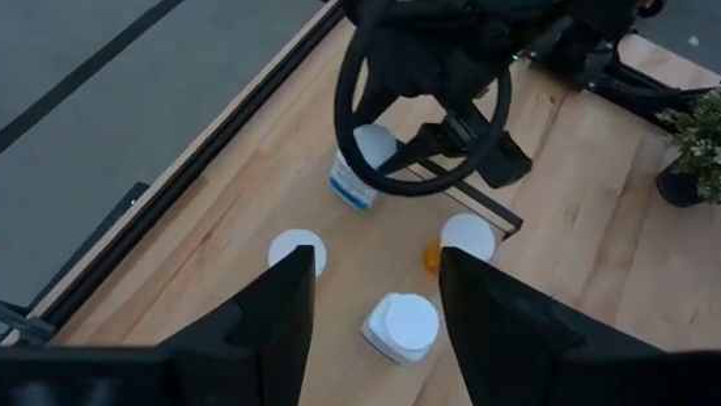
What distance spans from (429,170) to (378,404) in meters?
0.23

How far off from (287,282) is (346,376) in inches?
12.04

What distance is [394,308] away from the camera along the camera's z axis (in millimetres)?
304

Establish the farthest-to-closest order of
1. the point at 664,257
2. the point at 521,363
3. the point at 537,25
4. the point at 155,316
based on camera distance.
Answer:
1. the point at 664,257
2. the point at 155,316
3. the point at 537,25
4. the point at 521,363

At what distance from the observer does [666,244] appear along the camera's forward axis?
2.065 ft

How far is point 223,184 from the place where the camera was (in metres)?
0.57

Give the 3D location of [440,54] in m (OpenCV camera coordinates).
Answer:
(0.045, -0.084, 0.239)

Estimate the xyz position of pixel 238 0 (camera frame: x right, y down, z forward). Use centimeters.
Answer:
(-53.0, -87.9, 179.9)

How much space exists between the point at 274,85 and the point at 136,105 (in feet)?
3.78

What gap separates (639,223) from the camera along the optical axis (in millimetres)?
637

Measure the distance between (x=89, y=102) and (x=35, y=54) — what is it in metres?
0.33

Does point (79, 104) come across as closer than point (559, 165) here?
No

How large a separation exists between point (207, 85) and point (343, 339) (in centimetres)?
147.4

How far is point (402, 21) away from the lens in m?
0.24

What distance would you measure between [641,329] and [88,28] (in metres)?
2.01

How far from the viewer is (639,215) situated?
2.108 ft

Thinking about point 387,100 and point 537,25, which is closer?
point 537,25

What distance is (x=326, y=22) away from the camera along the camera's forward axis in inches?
27.39

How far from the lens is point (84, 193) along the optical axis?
137.3cm

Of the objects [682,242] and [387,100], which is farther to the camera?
[682,242]

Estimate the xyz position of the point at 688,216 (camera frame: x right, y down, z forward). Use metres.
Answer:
(0.497, 0.021, 0.654)

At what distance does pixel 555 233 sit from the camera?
61.0 cm

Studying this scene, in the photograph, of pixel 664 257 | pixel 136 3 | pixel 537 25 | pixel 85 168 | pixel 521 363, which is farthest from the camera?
pixel 136 3
